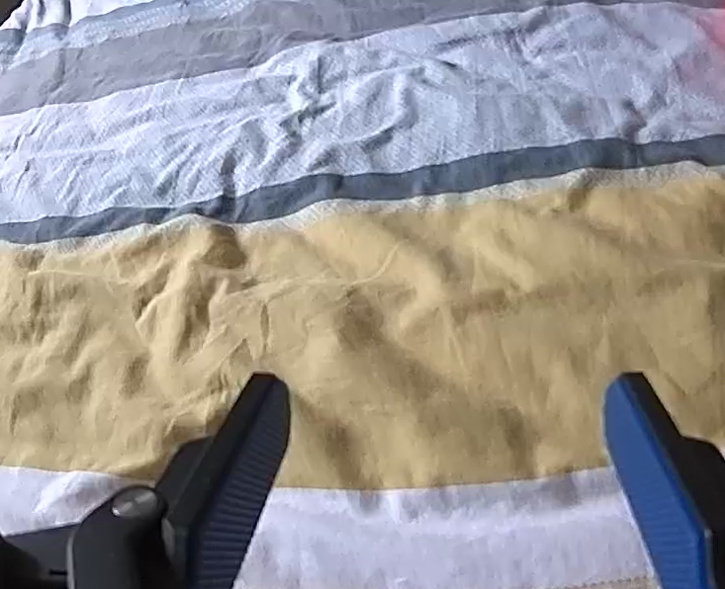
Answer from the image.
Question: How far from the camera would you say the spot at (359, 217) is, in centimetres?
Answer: About 34.4 cm from the camera.

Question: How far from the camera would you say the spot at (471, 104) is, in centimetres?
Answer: About 38.0 cm from the camera.

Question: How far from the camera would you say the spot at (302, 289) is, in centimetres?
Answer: About 31.6 cm from the camera.

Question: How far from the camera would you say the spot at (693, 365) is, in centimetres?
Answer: About 22.7 cm from the camera.

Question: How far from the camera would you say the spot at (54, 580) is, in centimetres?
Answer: About 7.2 cm from the camera.

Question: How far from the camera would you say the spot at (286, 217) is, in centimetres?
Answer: About 36.1 cm from the camera.

